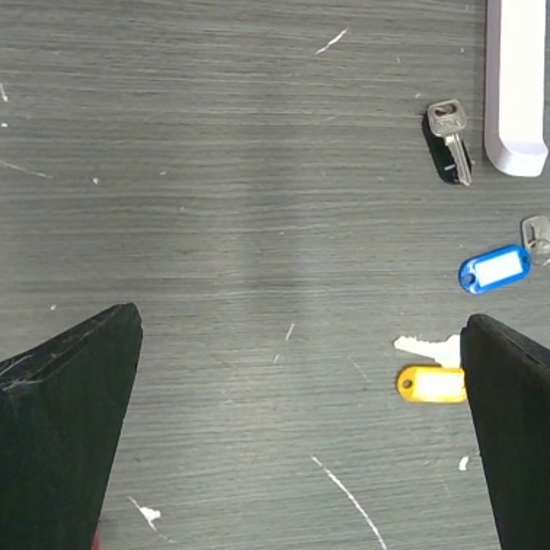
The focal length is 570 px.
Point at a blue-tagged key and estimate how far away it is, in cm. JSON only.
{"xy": [489, 271], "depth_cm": 35.1}
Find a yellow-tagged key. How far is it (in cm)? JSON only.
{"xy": [421, 383], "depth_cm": 34.1}
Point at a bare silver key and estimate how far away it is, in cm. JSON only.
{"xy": [447, 118], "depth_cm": 34.6}
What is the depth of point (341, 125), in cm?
33.9
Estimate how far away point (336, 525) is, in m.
0.337
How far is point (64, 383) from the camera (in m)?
0.104
